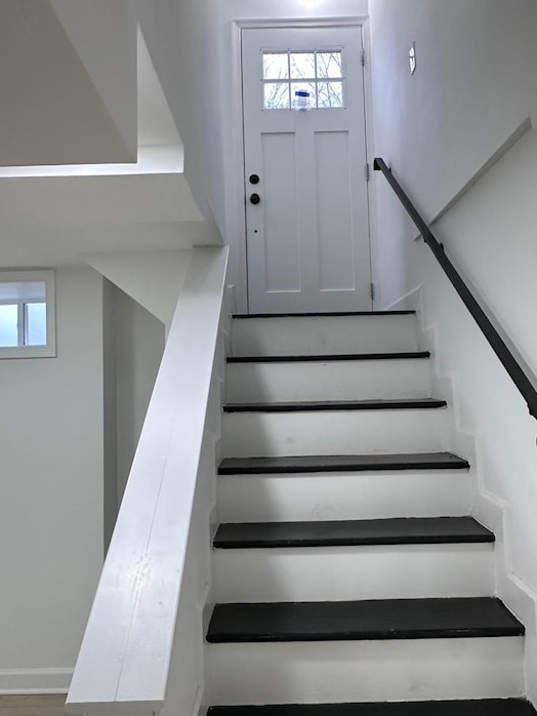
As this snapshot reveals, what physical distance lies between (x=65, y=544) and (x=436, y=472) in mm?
2102

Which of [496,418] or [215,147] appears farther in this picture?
[215,147]

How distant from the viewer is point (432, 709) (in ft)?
5.37

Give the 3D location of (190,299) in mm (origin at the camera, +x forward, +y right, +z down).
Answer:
(2458, -320, -242)

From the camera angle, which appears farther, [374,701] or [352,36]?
[352,36]

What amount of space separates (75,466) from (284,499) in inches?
62.1

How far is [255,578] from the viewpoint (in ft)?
6.25

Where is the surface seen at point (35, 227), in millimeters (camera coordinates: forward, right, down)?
(2425, -936, -526)

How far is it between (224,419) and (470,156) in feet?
4.35

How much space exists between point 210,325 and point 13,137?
4.17 feet

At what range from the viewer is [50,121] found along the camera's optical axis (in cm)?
100

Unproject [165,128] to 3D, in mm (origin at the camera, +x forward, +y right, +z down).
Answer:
(1766, -304, -677)

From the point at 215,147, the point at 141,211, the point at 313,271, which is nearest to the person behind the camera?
the point at 141,211

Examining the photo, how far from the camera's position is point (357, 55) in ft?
13.6

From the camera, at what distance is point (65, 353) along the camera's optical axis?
3286 millimetres

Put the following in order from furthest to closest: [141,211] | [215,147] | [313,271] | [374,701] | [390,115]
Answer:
[313,271], [390,115], [215,147], [141,211], [374,701]

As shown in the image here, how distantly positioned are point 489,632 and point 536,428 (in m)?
0.58

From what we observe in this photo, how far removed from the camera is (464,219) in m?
2.19

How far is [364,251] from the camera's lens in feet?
13.5

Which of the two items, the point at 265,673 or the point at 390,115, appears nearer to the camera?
the point at 265,673

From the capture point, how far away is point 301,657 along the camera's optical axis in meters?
1.70

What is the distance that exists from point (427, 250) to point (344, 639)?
177cm

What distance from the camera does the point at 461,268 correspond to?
89.1 inches
